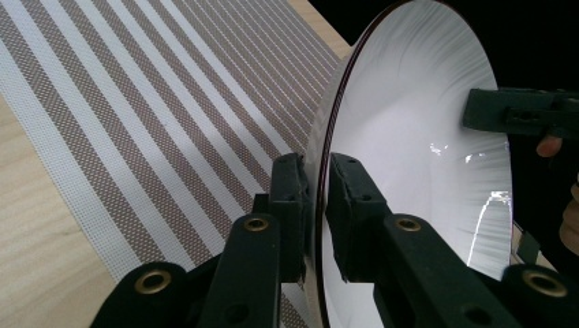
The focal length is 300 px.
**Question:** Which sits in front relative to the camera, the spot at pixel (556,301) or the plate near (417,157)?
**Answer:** spot at pixel (556,301)

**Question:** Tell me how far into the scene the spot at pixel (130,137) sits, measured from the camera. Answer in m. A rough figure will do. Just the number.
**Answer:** 0.19

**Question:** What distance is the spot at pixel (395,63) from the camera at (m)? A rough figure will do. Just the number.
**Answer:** 0.15

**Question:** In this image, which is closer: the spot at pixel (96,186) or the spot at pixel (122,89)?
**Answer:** spot at pixel (96,186)

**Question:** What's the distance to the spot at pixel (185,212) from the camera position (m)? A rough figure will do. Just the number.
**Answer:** 0.19

